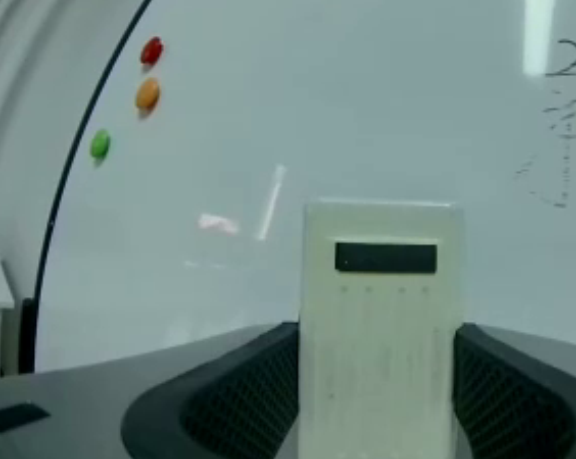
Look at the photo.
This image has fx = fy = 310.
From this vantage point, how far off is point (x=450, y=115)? 4.4 in
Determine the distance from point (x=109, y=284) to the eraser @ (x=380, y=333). 9.5 in
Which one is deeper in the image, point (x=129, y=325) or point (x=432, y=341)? point (x=129, y=325)
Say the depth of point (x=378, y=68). 5.3 in
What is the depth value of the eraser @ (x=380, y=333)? 3.5 in
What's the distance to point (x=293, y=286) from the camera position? 5.9 in
